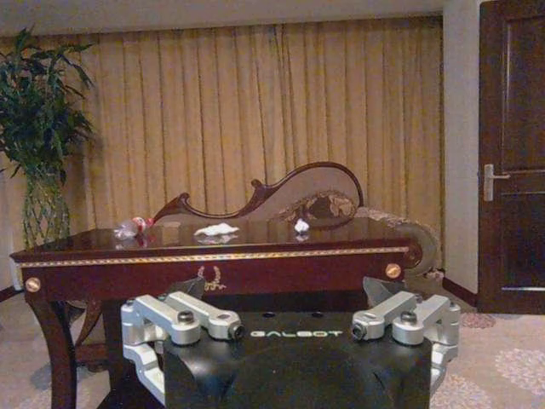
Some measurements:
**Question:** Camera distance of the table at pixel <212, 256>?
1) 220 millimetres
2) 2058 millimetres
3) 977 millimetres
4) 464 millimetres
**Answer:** 3)

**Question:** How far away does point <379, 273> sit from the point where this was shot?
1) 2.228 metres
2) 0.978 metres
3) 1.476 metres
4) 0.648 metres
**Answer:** 2)

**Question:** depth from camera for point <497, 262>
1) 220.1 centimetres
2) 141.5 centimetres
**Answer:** 1)

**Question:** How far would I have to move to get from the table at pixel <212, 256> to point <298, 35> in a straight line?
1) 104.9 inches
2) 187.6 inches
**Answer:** 1)

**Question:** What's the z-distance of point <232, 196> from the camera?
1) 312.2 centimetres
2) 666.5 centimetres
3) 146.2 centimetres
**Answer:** 1)

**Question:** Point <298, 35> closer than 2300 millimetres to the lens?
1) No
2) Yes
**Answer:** 1)

